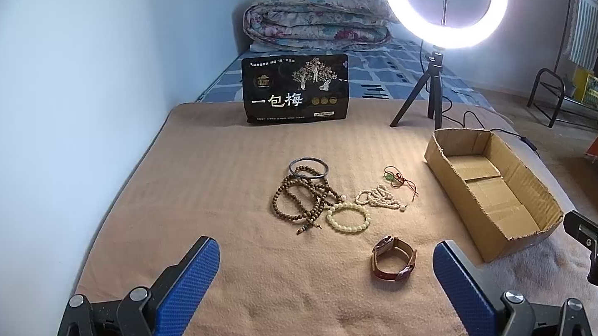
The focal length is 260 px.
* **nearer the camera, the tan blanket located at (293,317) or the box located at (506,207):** tan blanket
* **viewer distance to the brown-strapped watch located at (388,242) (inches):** 12.6
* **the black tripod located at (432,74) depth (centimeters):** 48.8
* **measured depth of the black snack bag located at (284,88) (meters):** 0.540
